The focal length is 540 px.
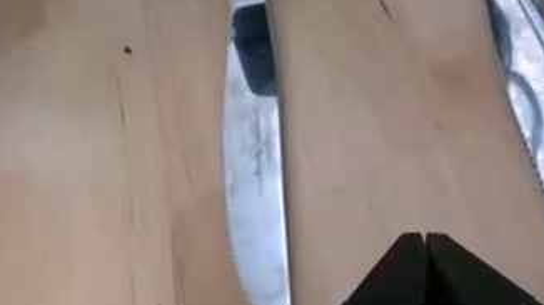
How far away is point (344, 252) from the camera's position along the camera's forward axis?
14.1 cm

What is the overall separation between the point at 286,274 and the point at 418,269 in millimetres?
66

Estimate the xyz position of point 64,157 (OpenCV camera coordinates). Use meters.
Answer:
(-0.070, 0.002, 0.203)

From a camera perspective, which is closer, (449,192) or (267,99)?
(449,192)

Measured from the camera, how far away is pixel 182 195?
0.172m

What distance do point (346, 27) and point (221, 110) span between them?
47mm

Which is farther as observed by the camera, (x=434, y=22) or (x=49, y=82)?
(x=49, y=82)

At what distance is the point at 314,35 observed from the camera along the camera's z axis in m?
0.170

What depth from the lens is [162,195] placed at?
0.578ft

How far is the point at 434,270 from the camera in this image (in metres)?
0.083

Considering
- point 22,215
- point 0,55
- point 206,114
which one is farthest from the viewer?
point 0,55

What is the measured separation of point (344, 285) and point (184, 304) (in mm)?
48

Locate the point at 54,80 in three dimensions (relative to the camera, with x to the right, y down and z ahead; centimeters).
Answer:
(-7.9, -2.6, 21.9)

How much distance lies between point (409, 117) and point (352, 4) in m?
0.045

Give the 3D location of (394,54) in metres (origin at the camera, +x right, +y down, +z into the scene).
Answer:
(0.036, -0.029, 0.154)

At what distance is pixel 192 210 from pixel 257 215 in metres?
0.024

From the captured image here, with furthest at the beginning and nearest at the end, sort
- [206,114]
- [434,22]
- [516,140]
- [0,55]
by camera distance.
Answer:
1. [0,55]
2. [206,114]
3. [434,22]
4. [516,140]

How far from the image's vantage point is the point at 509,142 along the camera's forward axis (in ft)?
0.422

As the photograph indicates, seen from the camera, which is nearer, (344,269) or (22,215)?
(344,269)

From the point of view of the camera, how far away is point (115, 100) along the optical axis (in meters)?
0.200

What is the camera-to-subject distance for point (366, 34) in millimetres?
162

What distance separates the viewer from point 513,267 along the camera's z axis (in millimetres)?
118

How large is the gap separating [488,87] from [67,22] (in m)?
0.166
